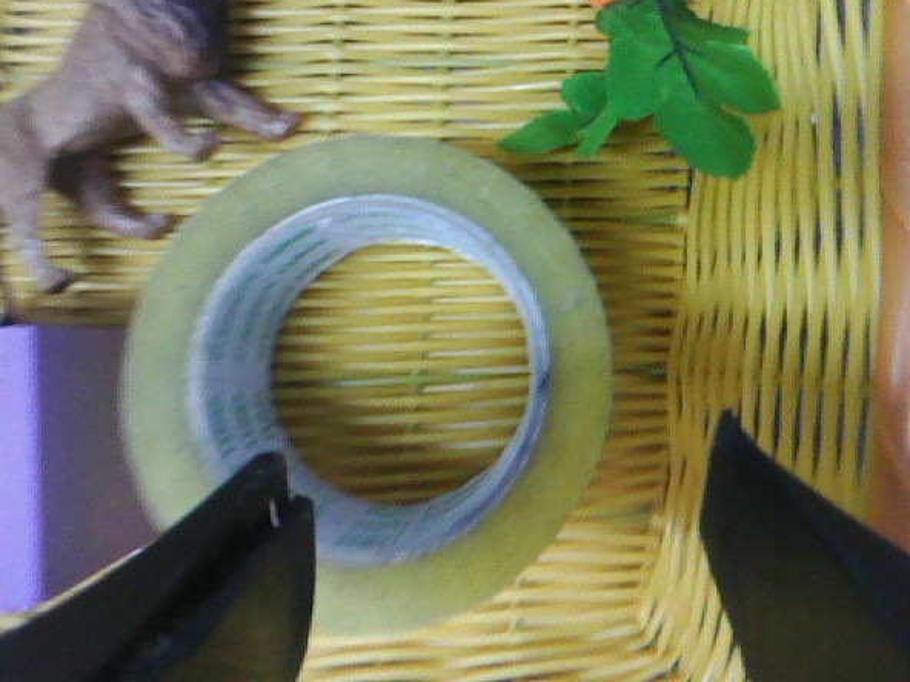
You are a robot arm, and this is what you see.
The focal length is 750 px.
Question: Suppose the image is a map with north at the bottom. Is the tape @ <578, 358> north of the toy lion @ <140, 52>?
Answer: Yes.

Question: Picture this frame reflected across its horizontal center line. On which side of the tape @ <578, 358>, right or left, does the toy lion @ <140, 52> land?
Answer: Left.

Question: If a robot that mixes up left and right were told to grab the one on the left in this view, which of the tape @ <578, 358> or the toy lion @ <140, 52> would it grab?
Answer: The tape.

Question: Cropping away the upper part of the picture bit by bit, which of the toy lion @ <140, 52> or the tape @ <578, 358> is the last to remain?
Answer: The tape.

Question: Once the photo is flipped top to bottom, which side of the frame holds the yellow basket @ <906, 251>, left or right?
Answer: Right.

